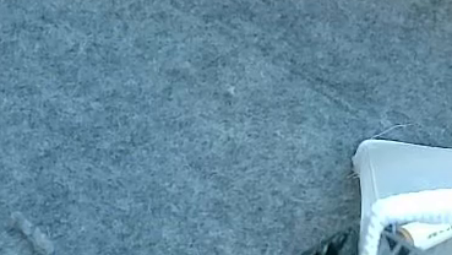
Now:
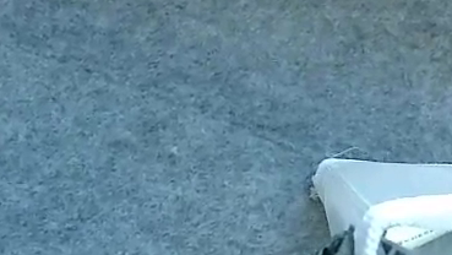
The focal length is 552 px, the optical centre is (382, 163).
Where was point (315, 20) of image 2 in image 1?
out of view
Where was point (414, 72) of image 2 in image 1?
out of view
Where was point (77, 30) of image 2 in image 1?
out of view
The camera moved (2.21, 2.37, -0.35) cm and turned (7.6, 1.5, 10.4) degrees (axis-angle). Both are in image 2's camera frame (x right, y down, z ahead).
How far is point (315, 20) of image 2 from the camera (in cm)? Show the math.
Match in image 1: out of view, so can't triangulate
Estimated depth ≈ 34.7 cm
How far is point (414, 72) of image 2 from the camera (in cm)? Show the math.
Match in image 1: out of view, so can't triangulate
Estimated depth ≈ 33.9 cm
